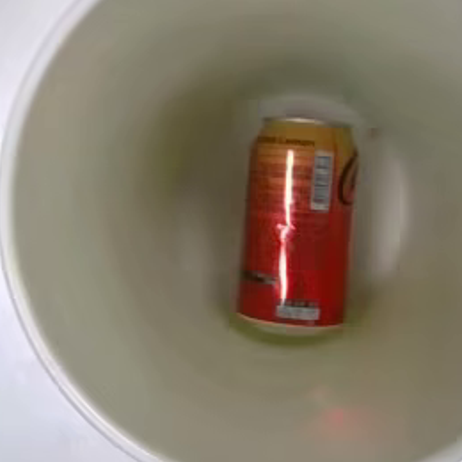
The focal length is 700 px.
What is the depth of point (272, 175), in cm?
39.3
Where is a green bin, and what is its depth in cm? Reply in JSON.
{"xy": [96, 123], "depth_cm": 31.4}
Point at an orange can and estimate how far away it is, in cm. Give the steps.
Location: (299, 223)
Opposite edges: (289, 326), (308, 119)
Apparent size = sqrt((308 - 289)^2 + (326 - 119)^2) = 208 px
Real size ≈ 11.6 cm
Distance = focal length * real size / apparent size = 700 * 11.6 / 208 = 39.0 cm
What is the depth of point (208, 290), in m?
0.461
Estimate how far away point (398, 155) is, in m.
0.465
